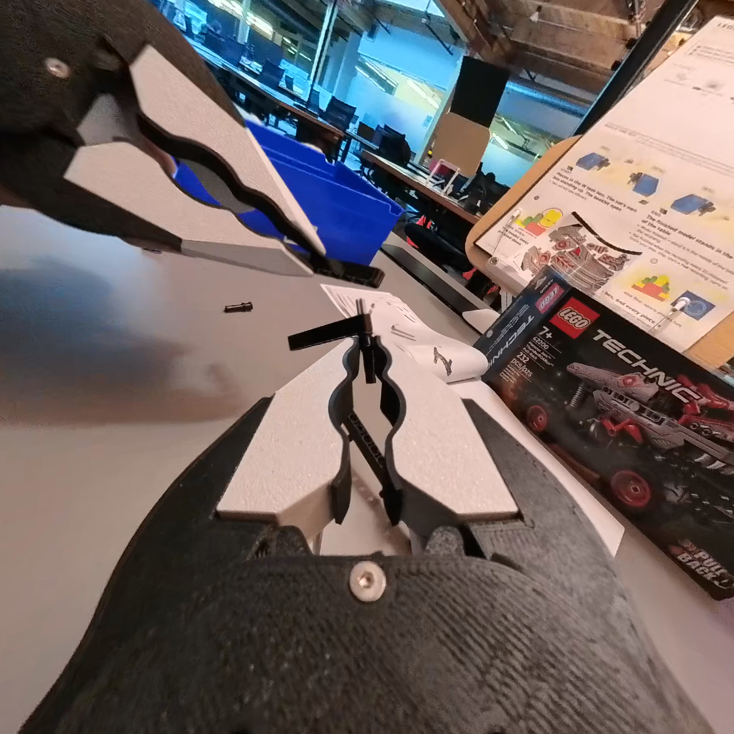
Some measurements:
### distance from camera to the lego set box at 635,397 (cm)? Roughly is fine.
28

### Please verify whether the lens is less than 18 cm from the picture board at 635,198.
No.

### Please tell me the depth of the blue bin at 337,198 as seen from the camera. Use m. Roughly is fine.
0.38

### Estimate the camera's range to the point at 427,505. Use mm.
67

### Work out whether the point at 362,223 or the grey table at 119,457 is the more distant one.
point at 362,223

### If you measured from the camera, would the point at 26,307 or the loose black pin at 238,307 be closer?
point at 26,307

